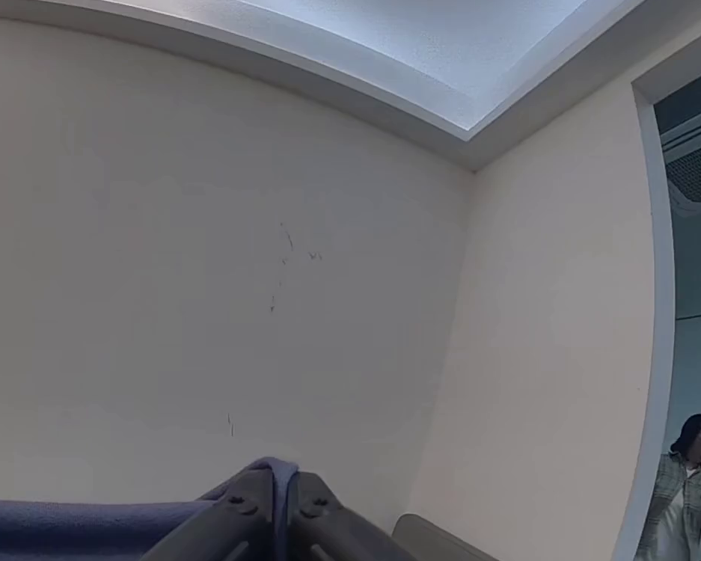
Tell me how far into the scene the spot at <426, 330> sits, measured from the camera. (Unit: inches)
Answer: Close to 61.0 inches.
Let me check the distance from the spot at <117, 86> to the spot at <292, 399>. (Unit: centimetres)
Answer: I'd say 127.7 centimetres.
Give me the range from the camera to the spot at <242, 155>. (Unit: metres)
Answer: Estimated at 1.419 metres.
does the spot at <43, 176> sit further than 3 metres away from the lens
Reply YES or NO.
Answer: NO
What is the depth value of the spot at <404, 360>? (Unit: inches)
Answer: Looks like 58.7 inches.
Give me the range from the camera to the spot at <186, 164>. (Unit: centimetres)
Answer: 133.4 centimetres, roughly.
